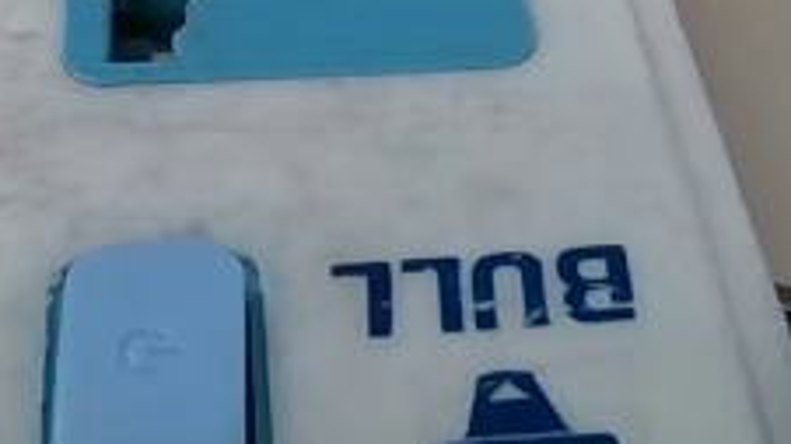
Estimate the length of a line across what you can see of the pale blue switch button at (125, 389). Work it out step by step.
True span ≈ 1.1 cm
Endpoints: (50, 389), (246, 389)
Span in the image = 246 - 50 = 196 px
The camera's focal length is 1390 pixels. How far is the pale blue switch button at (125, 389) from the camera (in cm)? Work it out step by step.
Depth = focal length · true span / span in the image = 1390 · 1.1 / 196 = 7.8 cm
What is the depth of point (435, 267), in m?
0.080
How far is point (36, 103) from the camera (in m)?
0.090
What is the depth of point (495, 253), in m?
0.080
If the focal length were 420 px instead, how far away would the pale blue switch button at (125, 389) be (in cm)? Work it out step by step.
Depth = focal length · true span / span in the image = 420 · 1.1 / 196 = 2.4 cm
